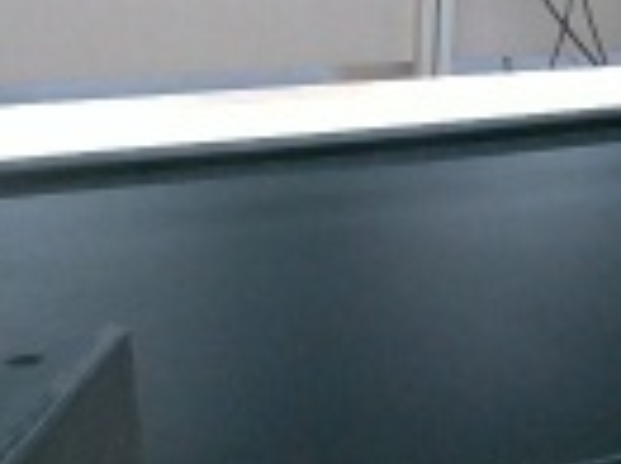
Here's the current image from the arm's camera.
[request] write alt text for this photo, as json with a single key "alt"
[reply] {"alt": "a blurry close-up of a dark grey surface with a bright white strip above it and a pale wall behind"}
[request] Checking: how far is the point seen at (533, 319) from the surface at (11, 63)?
[reply] 1160 mm
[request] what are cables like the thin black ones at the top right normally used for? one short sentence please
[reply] if they're cables, as they seem to be, they'd normally carry power or signals between devices.
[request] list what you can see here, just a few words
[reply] dark grey surface, bright white strip, pale wall, thin black lines, grey angular piece
